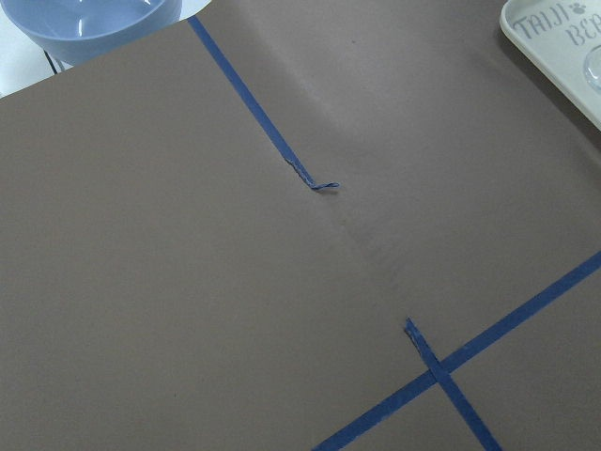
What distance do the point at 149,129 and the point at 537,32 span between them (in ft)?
1.254

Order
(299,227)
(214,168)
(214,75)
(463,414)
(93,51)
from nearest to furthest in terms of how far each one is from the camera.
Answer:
1. (463,414)
2. (299,227)
3. (214,168)
4. (214,75)
5. (93,51)

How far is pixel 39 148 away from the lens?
0.384 metres

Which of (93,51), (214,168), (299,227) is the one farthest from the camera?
(93,51)

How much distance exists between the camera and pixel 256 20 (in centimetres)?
43.9

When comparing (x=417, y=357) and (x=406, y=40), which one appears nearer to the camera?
(x=417, y=357)

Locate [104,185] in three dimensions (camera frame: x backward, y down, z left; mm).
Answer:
(-369, -36, 166)

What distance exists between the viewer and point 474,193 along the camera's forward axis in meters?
0.360

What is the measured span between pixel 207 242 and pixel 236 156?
0.082 m

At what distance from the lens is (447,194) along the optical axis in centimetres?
36.0

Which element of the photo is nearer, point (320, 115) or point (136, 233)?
point (136, 233)

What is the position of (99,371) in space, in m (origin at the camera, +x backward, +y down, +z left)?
(-0.310, 0.102, 0.144)

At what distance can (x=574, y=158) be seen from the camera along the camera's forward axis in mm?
371

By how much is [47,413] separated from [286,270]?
0.194 metres

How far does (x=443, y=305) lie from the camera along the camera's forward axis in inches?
12.78

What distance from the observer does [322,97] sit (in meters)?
0.401

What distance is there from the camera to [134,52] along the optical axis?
1.394 ft

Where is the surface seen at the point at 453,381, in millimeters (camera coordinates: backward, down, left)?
(-304, 107, -106)

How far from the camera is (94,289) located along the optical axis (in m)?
0.334

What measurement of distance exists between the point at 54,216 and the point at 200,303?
0.477 ft

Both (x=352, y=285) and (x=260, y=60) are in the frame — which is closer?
(x=352, y=285)

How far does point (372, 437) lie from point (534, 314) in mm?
149

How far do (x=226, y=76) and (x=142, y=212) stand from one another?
0.153m
